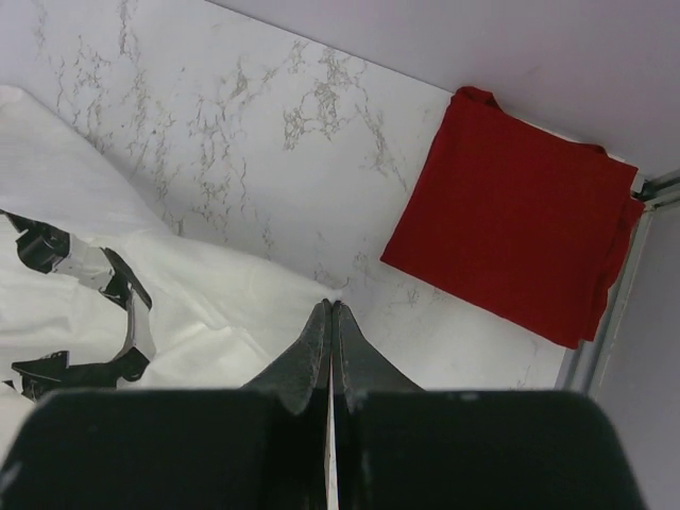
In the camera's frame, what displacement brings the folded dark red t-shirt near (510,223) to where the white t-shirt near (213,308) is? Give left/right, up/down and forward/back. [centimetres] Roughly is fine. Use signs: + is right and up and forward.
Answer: (-28, -7, -11)
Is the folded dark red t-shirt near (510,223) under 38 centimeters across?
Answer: Yep
